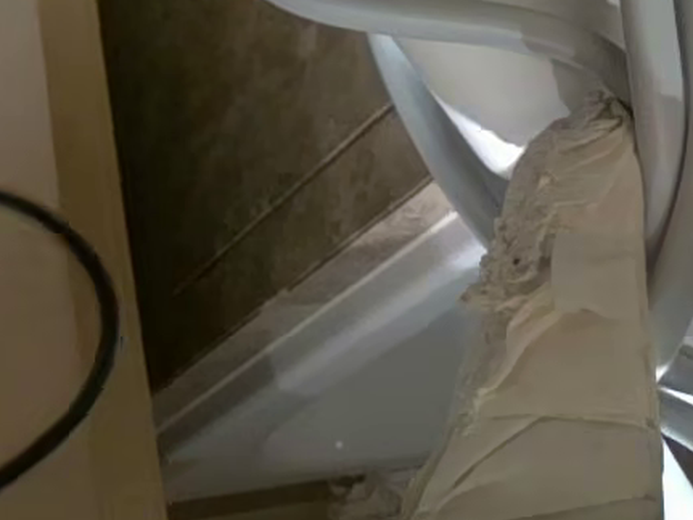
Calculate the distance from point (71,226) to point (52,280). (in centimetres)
3.4 centimetres
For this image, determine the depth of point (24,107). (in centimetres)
72.3 centimetres
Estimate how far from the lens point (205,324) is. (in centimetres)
76.4 centimetres
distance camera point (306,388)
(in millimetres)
787 millimetres
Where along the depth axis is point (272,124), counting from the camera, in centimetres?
70.7 centimetres
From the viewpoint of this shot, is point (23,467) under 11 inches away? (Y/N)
N
